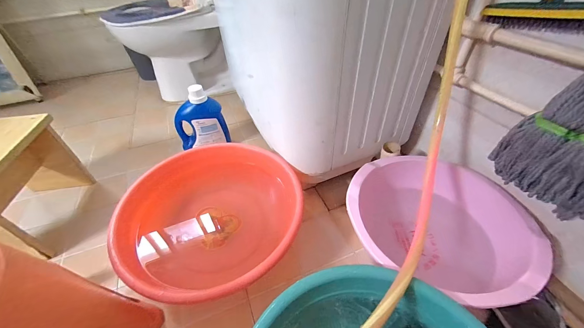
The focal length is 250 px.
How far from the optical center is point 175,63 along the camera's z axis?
124.6cm

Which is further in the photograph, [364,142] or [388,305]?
[364,142]

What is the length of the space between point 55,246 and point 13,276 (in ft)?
1.46

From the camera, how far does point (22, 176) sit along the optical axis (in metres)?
0.70

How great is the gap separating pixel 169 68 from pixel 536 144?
1406 mm

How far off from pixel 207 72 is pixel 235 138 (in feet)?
1.67

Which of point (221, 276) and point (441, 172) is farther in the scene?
point (441, 172)

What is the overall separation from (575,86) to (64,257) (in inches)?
47.00

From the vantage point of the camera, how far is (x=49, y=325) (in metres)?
0.40

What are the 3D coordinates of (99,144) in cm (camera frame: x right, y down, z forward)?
(-85.1, -8.6, 109.8)

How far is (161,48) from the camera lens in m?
1.18

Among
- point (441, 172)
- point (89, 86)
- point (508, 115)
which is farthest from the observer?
point (89, 86)

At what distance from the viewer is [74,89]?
1.46 meters

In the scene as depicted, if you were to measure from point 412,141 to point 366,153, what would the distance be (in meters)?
0.24

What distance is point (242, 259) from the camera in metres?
0.65

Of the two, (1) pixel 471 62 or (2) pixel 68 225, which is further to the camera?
(2) pixel 68 225

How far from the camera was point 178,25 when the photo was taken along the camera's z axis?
1.10 m

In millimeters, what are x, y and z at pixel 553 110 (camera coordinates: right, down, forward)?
(439, -89, 417)

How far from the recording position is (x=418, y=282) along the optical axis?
445 mm

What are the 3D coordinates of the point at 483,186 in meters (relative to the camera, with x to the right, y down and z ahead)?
(0.506, 0.061, 0.655)

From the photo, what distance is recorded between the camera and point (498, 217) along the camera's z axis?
61.5 centimetres

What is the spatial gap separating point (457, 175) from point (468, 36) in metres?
0.35

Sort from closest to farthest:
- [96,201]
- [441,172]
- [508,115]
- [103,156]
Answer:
[508,115], [441,172], [96,201], [103,156]
